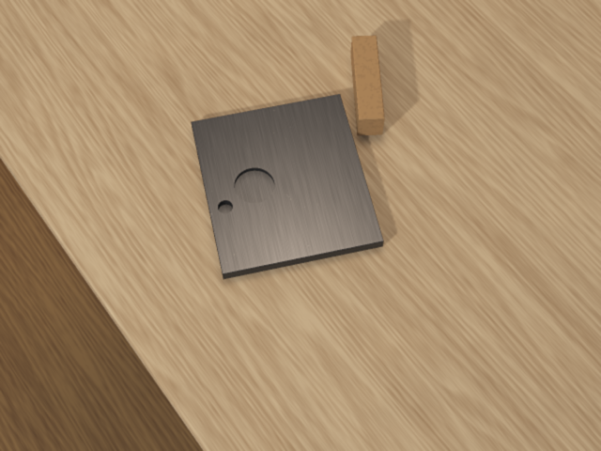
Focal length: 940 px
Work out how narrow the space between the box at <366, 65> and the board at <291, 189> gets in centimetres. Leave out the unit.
0.6

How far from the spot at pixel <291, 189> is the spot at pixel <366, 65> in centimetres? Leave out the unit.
13.4

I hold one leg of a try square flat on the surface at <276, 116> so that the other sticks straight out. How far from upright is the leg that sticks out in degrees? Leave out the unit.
0

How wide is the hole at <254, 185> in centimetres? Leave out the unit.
3.4

